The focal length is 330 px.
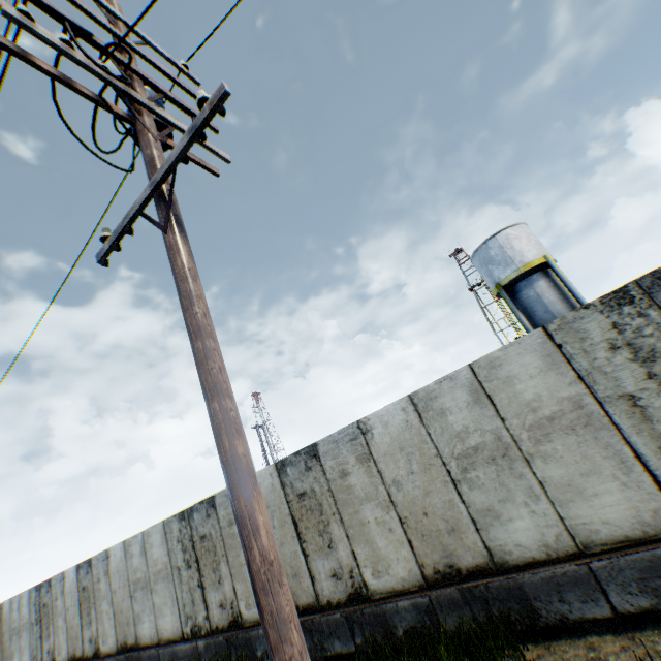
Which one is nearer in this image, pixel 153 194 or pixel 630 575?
pixel 153 194

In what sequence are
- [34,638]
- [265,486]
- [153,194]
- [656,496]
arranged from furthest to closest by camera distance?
[34,638]
[265,486]
[656,496]
[153,194]

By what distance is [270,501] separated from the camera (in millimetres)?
7617

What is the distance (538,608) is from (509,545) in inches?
31.2

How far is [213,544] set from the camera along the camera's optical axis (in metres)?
8.48

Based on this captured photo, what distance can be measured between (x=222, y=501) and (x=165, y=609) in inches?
155

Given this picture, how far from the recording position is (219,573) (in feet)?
27.0

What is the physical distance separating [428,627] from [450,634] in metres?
0.81

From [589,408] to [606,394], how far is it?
0.96 ft

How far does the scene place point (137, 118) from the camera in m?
3.53

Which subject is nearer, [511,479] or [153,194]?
[153,194]

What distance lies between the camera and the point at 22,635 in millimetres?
14312

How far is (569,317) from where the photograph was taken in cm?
490

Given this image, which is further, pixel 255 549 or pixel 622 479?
pixel 622 479

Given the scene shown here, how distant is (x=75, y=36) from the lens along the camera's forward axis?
3.26 m

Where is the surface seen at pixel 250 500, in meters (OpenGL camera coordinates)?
(-0.53, -1.11, -2.17)

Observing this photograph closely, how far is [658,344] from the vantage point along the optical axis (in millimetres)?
4336

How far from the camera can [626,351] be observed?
4.50 metres

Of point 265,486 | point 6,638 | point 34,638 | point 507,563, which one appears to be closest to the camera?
point 507,563

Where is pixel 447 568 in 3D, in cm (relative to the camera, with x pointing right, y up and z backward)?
(192, -389, -540)

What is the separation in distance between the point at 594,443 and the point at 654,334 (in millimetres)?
1656

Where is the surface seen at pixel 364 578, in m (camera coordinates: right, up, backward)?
(0.63, -4.63, -6.16)

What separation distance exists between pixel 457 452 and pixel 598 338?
8.86 ft
